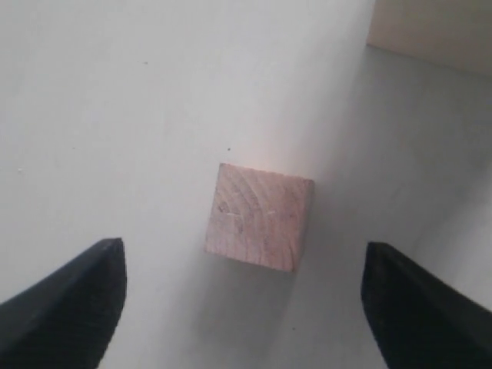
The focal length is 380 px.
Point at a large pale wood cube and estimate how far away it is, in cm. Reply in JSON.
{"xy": [260, 209], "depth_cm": 15.4}
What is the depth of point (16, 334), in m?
0.067
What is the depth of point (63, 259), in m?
0.215
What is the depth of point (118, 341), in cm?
20.4
